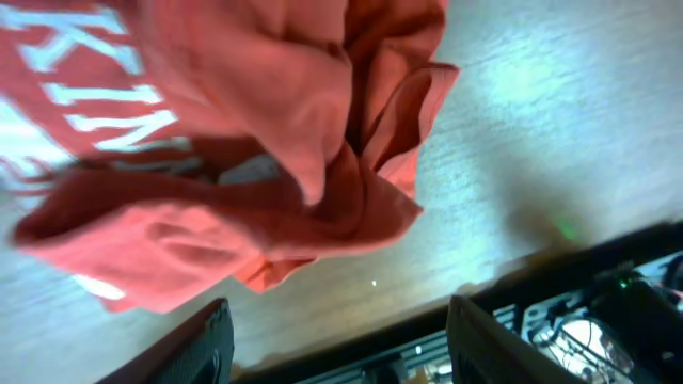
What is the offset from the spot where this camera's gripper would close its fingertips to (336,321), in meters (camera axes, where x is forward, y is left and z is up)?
(0.234, 0.005, -0.089)

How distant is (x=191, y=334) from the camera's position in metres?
0.071

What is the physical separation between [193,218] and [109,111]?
0.055 m

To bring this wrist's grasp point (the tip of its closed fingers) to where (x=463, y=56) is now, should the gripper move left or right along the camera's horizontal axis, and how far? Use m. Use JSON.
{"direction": "right", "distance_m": 0.073}

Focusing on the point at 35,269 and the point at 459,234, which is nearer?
the point at 35,269

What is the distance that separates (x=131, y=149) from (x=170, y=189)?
0.026m

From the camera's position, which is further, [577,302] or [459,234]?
[577,302]

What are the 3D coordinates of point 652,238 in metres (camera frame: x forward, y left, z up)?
(0.366, -0.331, -0.049)

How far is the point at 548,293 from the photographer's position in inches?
13.53

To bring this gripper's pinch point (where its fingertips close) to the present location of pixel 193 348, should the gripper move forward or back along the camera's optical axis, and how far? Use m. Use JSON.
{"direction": "back", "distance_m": 0.024}

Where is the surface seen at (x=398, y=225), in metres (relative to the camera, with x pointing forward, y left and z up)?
(0.143, -0.023, -0.013)

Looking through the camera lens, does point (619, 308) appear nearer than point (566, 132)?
No

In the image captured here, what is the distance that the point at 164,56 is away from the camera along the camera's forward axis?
127 millimetres

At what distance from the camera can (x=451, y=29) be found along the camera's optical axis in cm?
19.5

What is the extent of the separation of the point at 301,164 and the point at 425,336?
283mm

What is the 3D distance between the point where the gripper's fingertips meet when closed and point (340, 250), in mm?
50

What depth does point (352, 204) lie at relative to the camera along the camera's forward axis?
0.150 m

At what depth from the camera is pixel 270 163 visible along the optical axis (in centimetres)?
16.6

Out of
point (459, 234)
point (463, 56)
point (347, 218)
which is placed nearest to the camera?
point (347, 218)

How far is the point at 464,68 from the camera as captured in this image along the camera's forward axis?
21.1cm

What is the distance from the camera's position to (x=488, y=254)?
32.1 cm

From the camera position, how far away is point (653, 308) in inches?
12.57

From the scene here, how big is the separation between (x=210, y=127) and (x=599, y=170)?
0.307 meters

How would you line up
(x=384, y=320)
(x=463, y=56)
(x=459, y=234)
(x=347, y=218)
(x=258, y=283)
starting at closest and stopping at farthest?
(x=347, y=218)
(x=463, y=56)
(x=258, y=283)
(x=459, y=234)
(x=384, y=320)

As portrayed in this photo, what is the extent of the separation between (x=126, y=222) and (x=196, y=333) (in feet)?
0.318

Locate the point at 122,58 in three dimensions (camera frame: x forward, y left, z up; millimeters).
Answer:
(131, 84, 51)

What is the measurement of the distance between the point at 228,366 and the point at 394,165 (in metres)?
0.109
